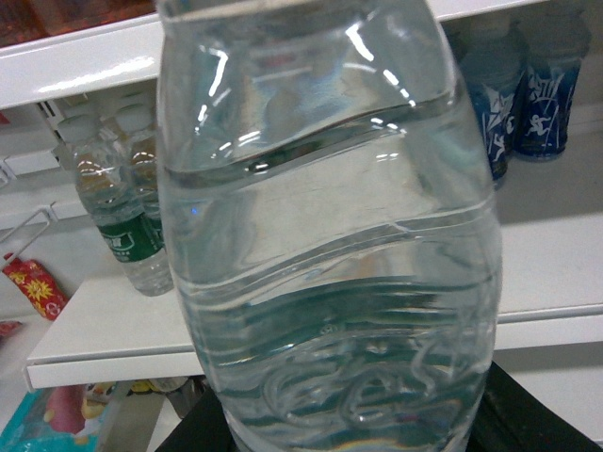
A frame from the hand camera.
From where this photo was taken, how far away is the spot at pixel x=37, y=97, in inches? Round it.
The spot at pixel x=37, y=97 sits about 9 inches away.
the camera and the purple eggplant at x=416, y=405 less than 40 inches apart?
I'd need a view that shows the purple eggplant, and this one doesn't.
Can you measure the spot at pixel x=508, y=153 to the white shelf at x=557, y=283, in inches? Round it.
That's roughly 8 inches.
